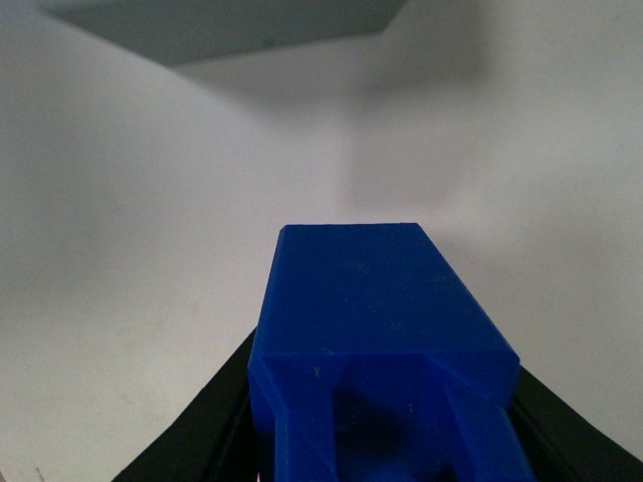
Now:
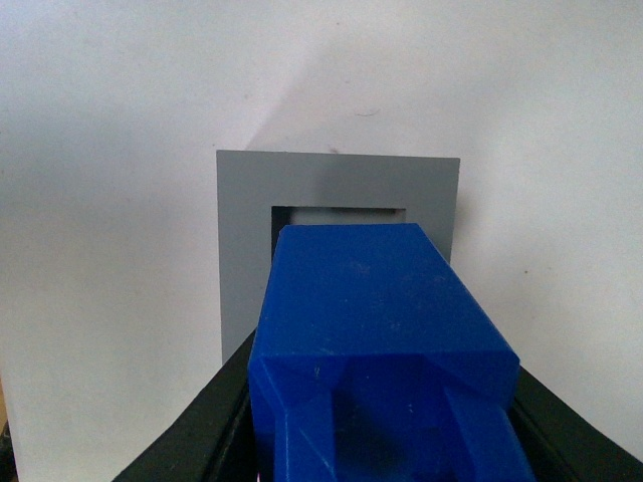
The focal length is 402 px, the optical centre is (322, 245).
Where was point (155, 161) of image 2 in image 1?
out of view
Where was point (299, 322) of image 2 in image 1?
on the gripper
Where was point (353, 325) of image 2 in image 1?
on the gripper
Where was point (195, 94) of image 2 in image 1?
out of view
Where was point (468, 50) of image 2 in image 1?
out of view
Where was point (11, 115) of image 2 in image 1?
out of view
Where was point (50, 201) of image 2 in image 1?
out of view
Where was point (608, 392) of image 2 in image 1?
out of view
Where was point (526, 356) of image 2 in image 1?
[590, 92]
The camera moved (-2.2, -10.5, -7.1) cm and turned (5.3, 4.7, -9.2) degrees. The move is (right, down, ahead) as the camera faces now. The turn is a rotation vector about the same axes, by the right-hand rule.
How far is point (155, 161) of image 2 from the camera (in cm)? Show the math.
Match in image 1: out of view, so can't triangulate
Estimated depth ≈ 21.4 cm
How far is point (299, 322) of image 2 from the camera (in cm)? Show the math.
Match in image 1: it moves with the camera, so can't triangulate
Estimated depth ≈ 7.1 cm
